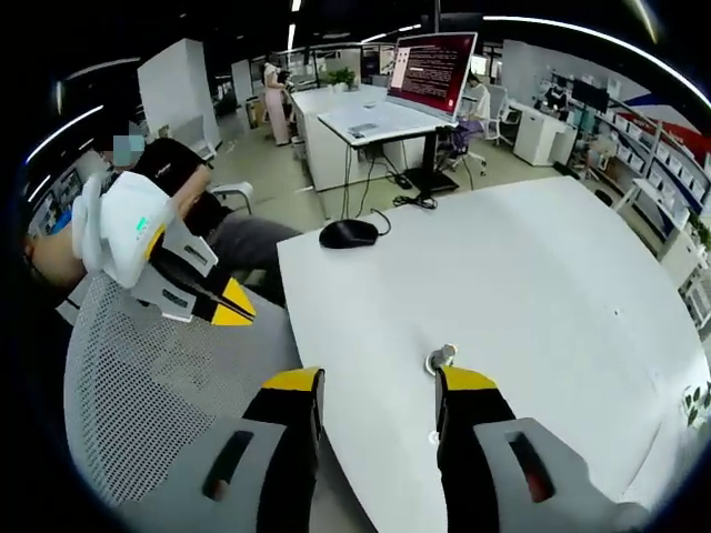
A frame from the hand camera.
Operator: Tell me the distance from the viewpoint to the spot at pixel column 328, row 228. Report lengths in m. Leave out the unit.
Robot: 0.43
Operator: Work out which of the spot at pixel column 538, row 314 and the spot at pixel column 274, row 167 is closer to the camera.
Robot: spot at pixel column 538, row 314
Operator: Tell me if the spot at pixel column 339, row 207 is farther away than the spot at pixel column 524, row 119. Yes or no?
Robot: no
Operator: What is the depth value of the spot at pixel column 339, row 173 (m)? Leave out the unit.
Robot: 2.14
